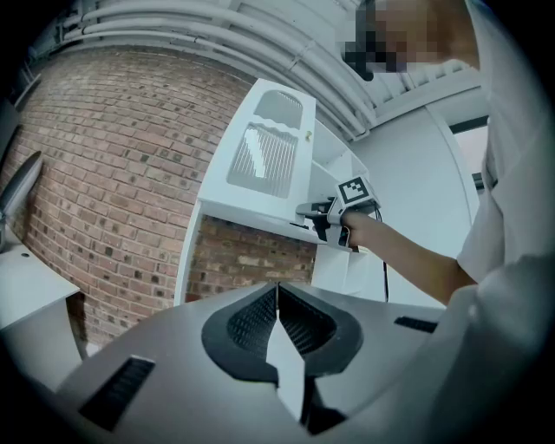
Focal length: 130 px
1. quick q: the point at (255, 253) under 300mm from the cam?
No
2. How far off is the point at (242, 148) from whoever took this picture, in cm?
37.5
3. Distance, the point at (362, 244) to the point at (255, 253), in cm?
55.8
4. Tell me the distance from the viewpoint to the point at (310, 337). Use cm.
6.3
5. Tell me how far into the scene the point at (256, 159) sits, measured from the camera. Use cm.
39.2
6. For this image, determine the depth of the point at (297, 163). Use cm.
40.8
